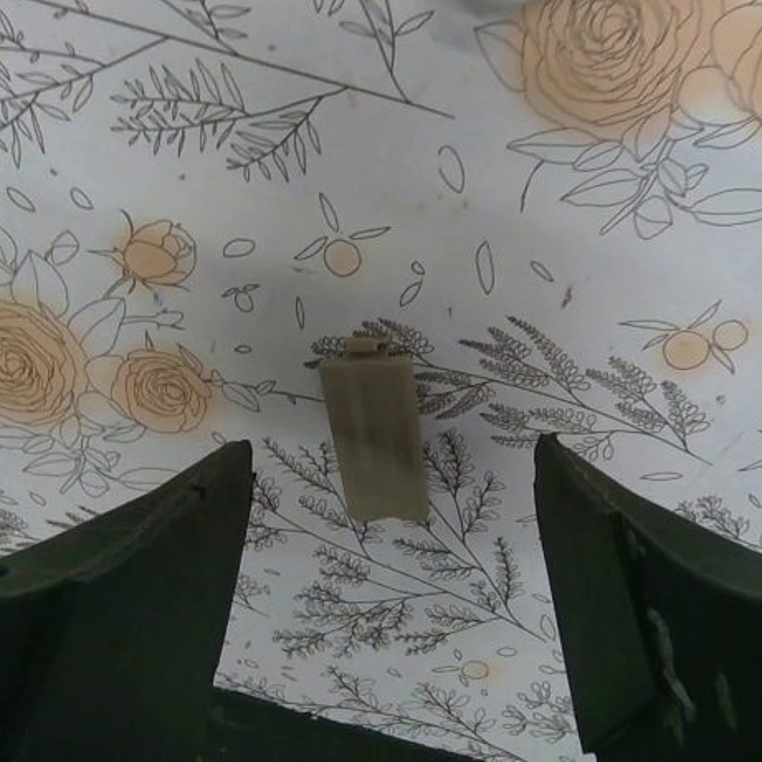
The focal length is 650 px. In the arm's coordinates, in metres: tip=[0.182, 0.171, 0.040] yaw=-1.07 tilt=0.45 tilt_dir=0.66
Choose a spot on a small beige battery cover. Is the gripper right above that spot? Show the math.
Small beige battery cover: at (377, 440)
Where the gripper would land: (400, 413)
Error right in the picture ≈ -0.006 m
Error up in the picture ≈ -0.008 m
Picture right, in the arm's axes = (cos(yaw), sin(yaw)) = (cos(-1.07), sin(-1.07)) = (0.480, -0.877)
Picture up, in the arm's axes = (-sin(yaw), cos(yaw)) = (0.877, 0.480)
Move = error right × picture right + error up × picture up = -0.006 × (0.480, -0.877) + (-0.008) × (0.877, 0.480) = (-0.010, 0.001) m
Target = tip + move = (0.182, 0.171) + (-0.010, 0.001) = (0.172, 0.172) m
Length of the move = √((-0.010)² + 0.001²) = 0.010 m
Lined up (within 0.02 m)? 0.010 < 0.02, so yes
